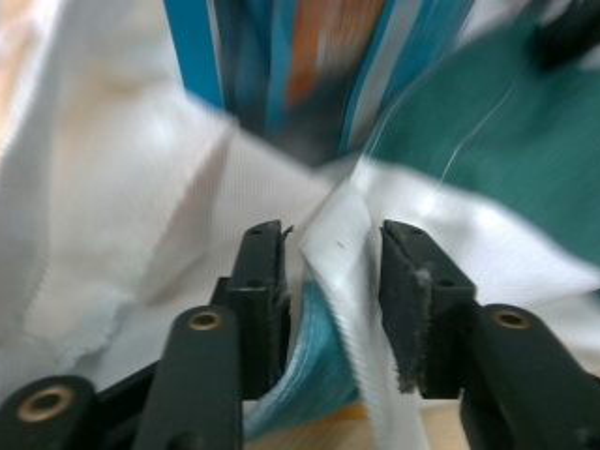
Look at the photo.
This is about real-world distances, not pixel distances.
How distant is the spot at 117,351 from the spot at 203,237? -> I get 4 centimeters.
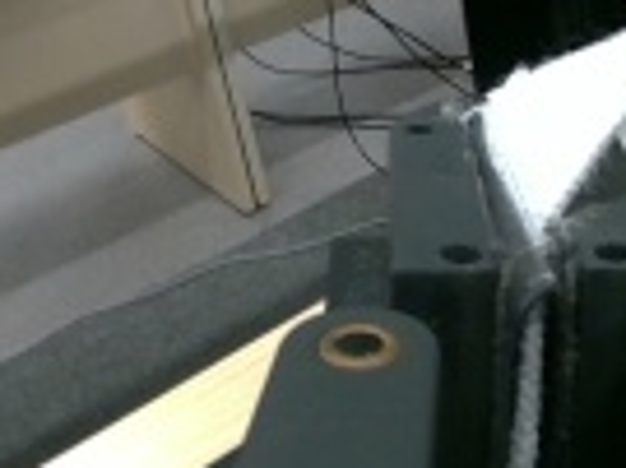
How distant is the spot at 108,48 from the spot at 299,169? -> I get 54 centimeters.
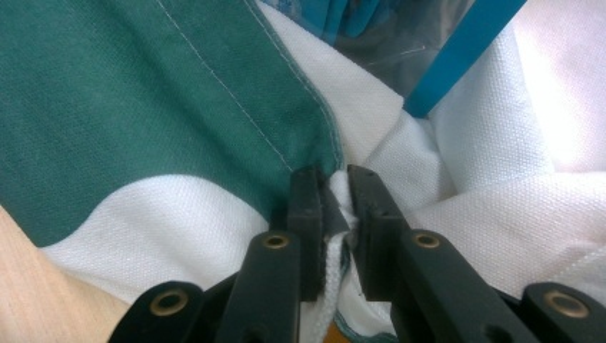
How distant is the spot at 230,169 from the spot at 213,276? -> I get 3 centimeters.
